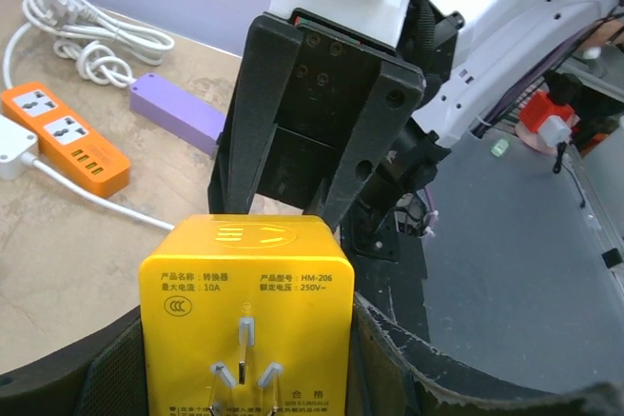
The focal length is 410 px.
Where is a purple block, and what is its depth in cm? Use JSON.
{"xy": [162, 102], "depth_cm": 51.8}
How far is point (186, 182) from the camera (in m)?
0.503
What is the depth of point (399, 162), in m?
0.479
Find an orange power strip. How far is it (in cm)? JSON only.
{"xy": [84, 154], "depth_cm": 43.7}
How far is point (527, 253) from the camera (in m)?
0.651
